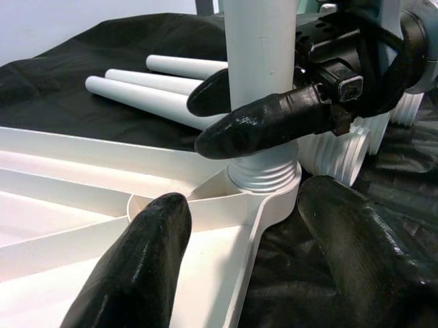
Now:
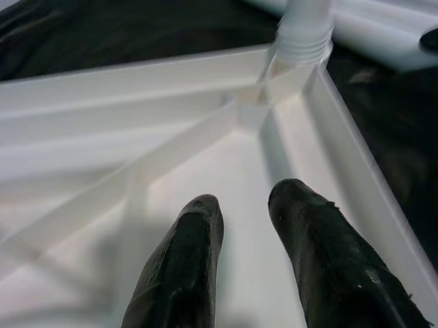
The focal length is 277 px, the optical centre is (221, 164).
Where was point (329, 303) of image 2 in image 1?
on the gripper
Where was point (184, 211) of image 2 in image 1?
on the gripper
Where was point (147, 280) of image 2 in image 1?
on the gripper
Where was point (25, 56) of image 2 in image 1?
out of view
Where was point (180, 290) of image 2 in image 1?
on the gripper
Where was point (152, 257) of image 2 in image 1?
on the gripper
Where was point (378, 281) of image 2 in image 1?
on the gripper
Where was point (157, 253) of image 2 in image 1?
on the gripper
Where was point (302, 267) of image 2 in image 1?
on the gripper
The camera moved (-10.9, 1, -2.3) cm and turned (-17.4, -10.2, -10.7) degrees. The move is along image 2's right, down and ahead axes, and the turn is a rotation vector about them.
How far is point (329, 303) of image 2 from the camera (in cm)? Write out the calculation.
Match in image 1: it moves with the camera, so can't triangulate
Depth by eye ≈ 6.0 cm
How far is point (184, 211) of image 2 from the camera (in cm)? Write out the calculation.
Match in image 1: it moves with the camera, so can't triangulate
Depth by eye ≈ 8.2 cm
